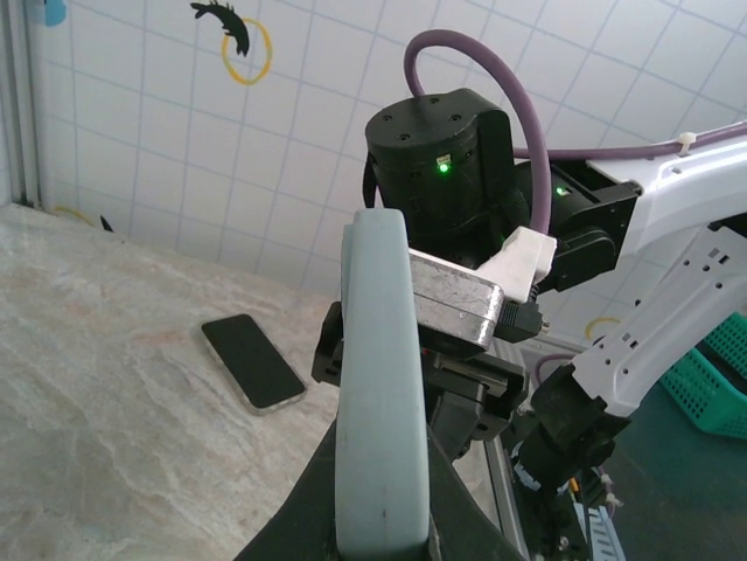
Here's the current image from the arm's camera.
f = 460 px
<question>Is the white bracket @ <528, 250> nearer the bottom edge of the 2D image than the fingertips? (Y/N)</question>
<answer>N.</answer>
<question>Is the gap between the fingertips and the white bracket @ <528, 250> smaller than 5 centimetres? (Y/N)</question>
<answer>N.</answer>
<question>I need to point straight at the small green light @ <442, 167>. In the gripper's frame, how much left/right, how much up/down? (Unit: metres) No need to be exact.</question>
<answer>It's 0.03 metres right and 0.02 metres up.</answer>
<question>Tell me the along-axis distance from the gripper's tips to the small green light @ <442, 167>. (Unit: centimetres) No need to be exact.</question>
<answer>15 centimetres forward.</answer>
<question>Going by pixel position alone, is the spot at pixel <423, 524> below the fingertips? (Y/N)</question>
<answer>Y.</answer>
